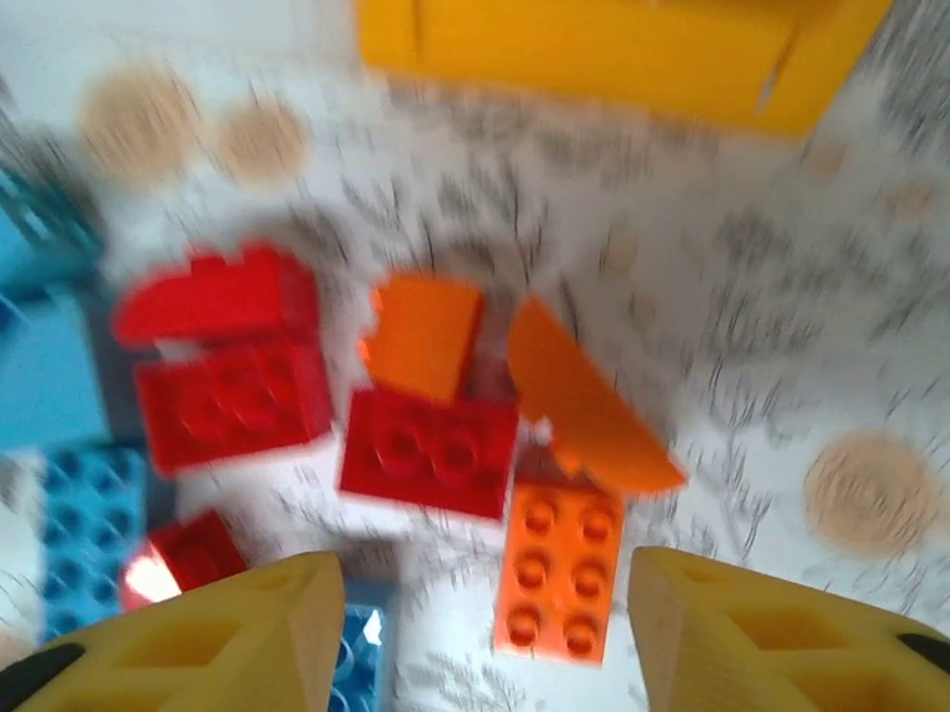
Operator: Compute the distance along the gripper's forward axis from the finger tips to the light blue lego @ (94, 533).
Robot: 61 mm
Operator: hand lined up w/ the orange lego @ (601, 438) to within 22 mm? (yes/no)
Robot: No
Operator: How deep is the red lego @ (417, 451) relative to the fingertips, in the gripper's pointing direction?
Robot: 68 mm
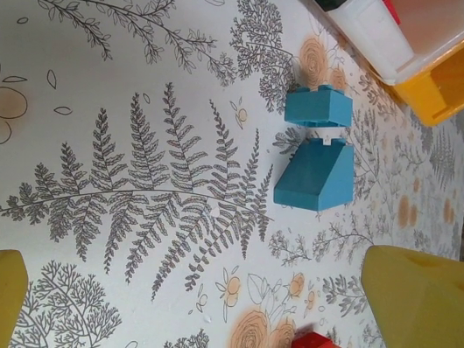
Operator: Compute the distance along the gripper's forward axis from the finger tips to the light blue lego @ (316, 182).
Robot: 107 mm
Operator: hand lined up w/ the light blue lego @ (316, 182) to within 40 mm? (yes/no)
Robot: No
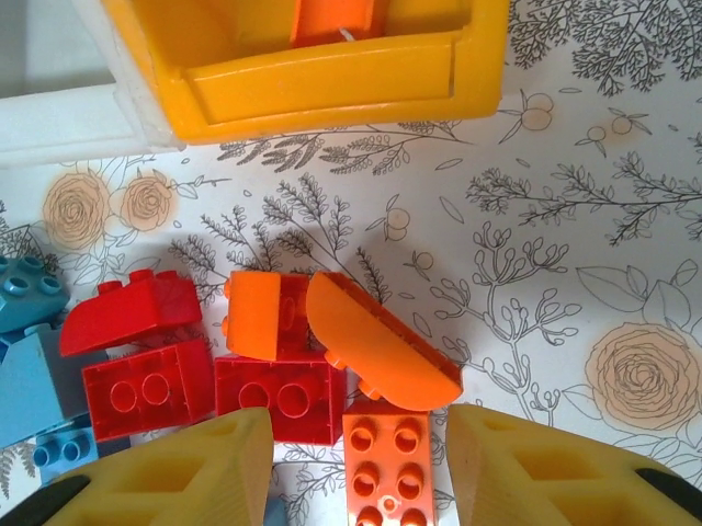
Operator: Compute the distance along the gripper's forward axis from the finger tips to the orange-yellow container @ (225, 70).
Robot: 91 mm
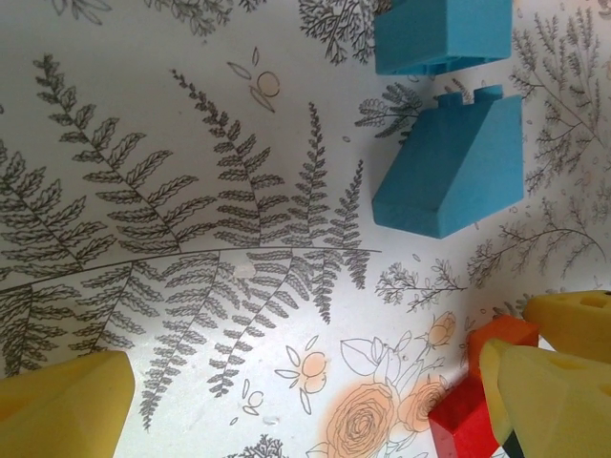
Operator: Compute the distance along the gripper's forward axis from the finger tips to the red lego @ (461, 428).
Robot: 47 mm
